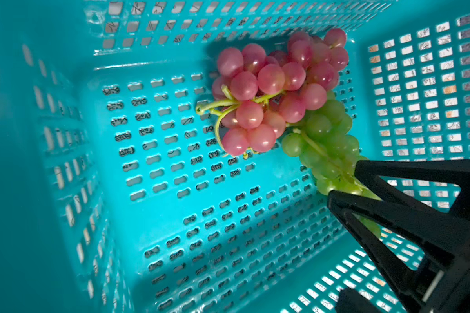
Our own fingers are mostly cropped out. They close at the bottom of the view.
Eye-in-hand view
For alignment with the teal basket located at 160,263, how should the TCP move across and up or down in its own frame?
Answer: left: 3.0 centimetres, then down: 5.5 centimetres
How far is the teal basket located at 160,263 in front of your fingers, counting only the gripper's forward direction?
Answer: ~6.4 centimetres
